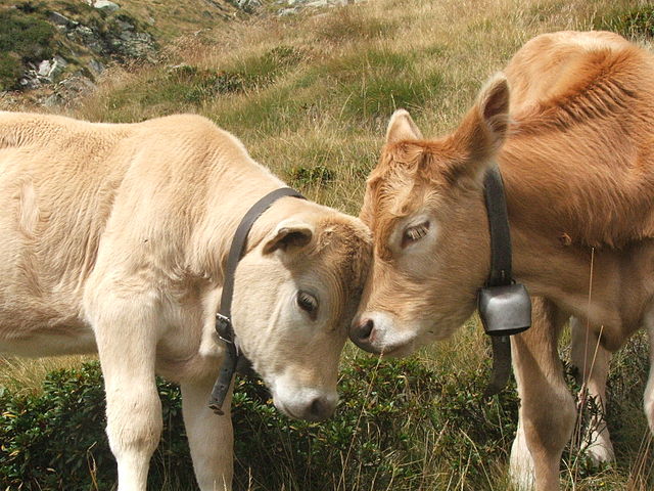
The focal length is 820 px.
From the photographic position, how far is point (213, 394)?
4102 mm

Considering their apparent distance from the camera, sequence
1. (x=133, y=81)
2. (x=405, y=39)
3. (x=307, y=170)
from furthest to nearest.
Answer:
1. (x=133, y=81)
2. (x=405, y=39)
3. (x=307, y=170)

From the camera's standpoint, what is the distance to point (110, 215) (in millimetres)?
4422

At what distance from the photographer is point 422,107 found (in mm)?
9859

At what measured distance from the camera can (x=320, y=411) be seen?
13.2 ft

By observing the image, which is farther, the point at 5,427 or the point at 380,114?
the point at 380,114

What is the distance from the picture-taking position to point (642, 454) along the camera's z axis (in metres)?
4.70

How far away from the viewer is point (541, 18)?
12438 mm

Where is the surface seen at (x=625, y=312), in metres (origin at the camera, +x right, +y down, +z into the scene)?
(1.42, 0.32, 3.92)

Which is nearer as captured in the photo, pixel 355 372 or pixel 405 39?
pixel 355 372

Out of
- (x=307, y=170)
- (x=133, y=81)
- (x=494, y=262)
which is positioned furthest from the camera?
(x=133, y=81)

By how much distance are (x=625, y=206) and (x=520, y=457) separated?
1623 millimetres

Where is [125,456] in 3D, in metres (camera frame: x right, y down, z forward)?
(-0.96, 1.00, 3.92)

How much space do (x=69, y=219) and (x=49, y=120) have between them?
2.52 ft

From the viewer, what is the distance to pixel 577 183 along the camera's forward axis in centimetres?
397

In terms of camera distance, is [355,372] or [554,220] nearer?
[554,220]

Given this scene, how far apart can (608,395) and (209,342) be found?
2.80 m

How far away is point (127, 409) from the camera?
393 cm

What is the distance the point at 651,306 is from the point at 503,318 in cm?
73

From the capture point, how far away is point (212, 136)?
471 centimetres

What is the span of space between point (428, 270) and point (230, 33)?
17060mm

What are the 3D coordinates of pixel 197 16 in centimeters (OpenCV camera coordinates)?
(-960, -1696, 6122)

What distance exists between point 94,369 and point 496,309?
9.13 ft
